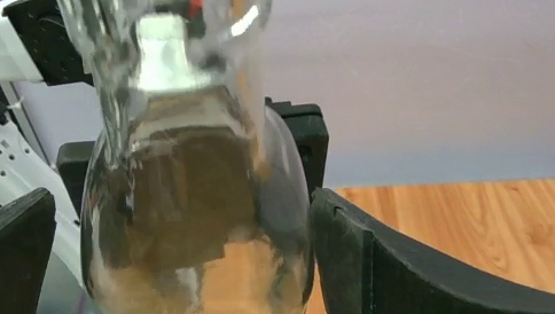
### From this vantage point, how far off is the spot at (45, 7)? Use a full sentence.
The distance from the camera to the spot at (45, 7) is 0.271 m.

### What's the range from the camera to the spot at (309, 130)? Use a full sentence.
Seen from the camera, the spot at (309, 130) lies at a depth of 0.193 m.

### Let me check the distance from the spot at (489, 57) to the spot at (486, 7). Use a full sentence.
The spot at (489, 57) and the spot at (486, 7) are 0.074 m apart.

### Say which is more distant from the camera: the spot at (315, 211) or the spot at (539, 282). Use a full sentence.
Ranking the spot at (315, 211) and the spot at (539, 282) by depth, the farther comes out as the spot at (539, 282).

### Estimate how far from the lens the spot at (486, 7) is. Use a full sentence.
The spot at (486, 7) has a depth from the camera of 0.651 m.

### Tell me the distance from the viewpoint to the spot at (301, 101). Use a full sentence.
The z-distance from the camera to the spot at (301, 101) is 0.740 m.

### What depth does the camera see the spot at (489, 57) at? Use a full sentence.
Along the camera's viewing axis, the spot at (489, 57) is 0.696 m out.

